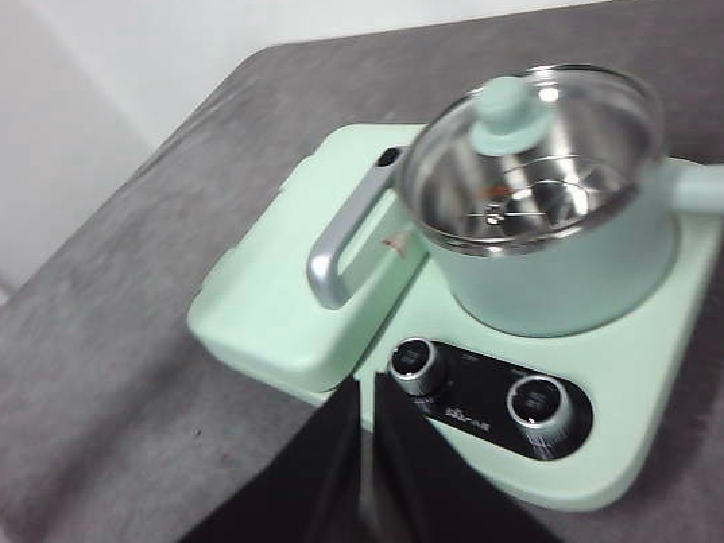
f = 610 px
For point (417, 4) and the knobs @ (417, 360), which is farther from the camera? Use a full sentence.
Answer:
Of point (417, 4) and the knobs @ (417, 360), the one with the larger depth is point (417, 4).
distance from camera to point (216, 328) (cm)? Use a full sentence.
Answer:
The distance between the lens and point (216, 328) is 47.6 centimeters.
Is point (267, 151) more remote from the camera than point (441, 311)?
Answer:
yes
Check the photo: how much farther is point (517, 42) than point (693, 193) (cm)? Use a full sentence.
Answer:
The additional distance from the camera to point (517, 42), beyond point (693, 193), is 39.5 centimeters.
Please report the distance between the lens and point (50, 337). Measure in cm. Use a full sentence.
Answer:
Point (50, 337) appears at a camera distance of 74.3 centimeters.
